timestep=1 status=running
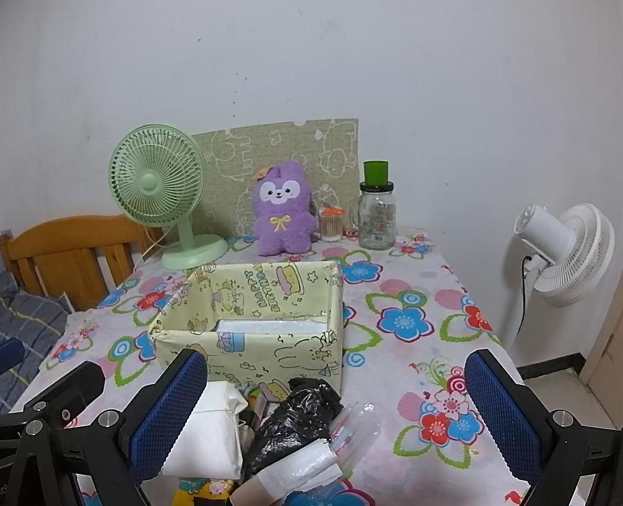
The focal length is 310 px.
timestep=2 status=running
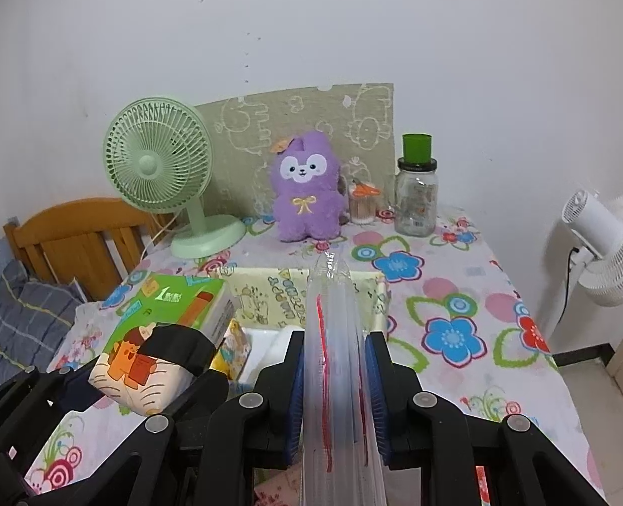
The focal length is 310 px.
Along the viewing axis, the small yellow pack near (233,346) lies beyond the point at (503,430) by 10.3 inches.
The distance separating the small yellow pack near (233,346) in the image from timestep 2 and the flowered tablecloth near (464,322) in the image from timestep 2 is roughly 11.2 inches.
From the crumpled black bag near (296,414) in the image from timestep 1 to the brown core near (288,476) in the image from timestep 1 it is 2.4 inches.
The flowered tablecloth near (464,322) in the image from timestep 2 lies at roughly 14.1 inches from the camera.
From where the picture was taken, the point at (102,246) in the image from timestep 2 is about 32.7 inches away.
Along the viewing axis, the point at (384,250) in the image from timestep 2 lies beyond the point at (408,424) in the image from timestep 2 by 18.3 inches.
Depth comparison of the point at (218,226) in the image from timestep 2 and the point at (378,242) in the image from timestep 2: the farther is the point at (218,226) in the image from timestep 2.
